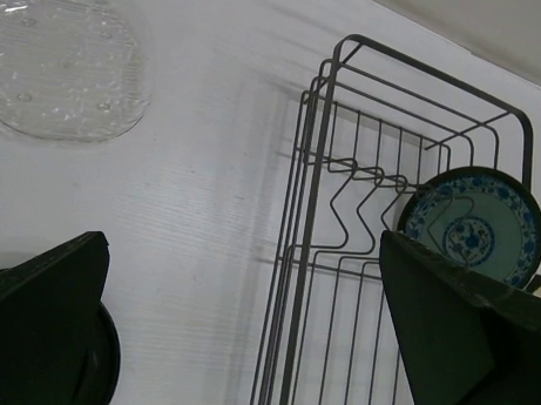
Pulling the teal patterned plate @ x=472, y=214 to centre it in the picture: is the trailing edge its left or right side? Right
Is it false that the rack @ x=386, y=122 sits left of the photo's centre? Yes
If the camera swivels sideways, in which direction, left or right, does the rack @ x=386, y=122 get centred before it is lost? Right
